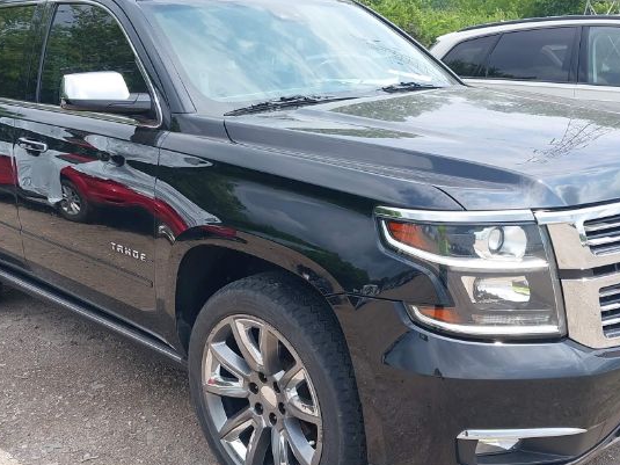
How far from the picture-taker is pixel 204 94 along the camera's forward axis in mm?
3222

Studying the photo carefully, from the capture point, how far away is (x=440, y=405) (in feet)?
7.54

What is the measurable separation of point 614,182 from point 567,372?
0.60m

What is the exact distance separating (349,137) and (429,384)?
898 mm

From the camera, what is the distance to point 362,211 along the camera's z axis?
2.42 metres

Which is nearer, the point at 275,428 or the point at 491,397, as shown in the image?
the point at 491,397

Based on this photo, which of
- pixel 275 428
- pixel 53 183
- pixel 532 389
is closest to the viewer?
pixel 532 389

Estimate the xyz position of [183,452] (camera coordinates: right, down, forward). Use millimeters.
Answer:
(-544, 947, 3399)

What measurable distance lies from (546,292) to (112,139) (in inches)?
76.0

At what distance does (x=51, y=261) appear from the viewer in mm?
3899

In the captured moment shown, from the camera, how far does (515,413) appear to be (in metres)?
2.30

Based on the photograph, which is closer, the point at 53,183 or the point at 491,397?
the point at 491,397

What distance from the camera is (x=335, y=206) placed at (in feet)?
8.17

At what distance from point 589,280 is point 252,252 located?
1078 millimetres

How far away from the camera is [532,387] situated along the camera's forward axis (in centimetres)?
227

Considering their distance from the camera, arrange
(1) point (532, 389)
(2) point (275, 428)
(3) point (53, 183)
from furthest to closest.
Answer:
(3) point (53, 183), (2) point (275, 428), (1) point (532, 389)

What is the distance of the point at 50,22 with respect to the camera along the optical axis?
3937 millimetres

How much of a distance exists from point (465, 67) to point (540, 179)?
5.41 m

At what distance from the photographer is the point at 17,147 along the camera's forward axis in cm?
395

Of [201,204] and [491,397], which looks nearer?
[491,397]

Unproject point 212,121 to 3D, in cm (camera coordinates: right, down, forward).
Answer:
(-37, -42, 302)

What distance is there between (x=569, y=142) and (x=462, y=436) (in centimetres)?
107

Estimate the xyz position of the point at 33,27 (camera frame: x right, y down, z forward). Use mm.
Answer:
(-1430, -1059, 4054)
